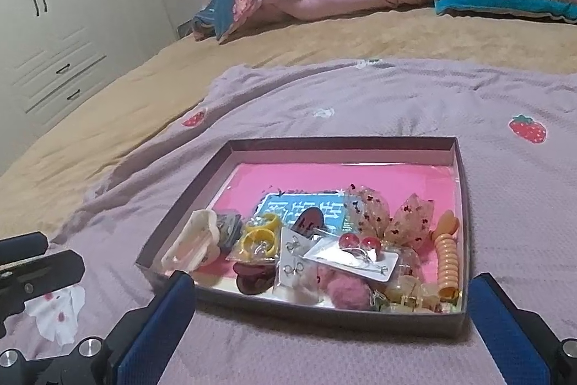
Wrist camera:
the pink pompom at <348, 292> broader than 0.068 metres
no
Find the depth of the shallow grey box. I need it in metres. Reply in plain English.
It's roughly 0.423 metres from the lens.
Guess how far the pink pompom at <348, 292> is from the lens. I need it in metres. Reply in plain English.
0.245 metres, roughly.
